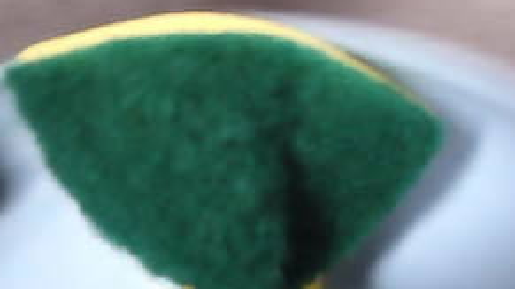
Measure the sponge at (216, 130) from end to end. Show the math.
Physical size ~ 6.1 cm
Edges: (94, 30), (354, 244)
Size in pixels = sqrt((354 - 94)**2 + (244 - 30)**2) = 337 px
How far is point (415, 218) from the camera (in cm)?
24.2
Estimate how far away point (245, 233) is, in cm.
12.1
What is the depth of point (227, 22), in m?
0.147
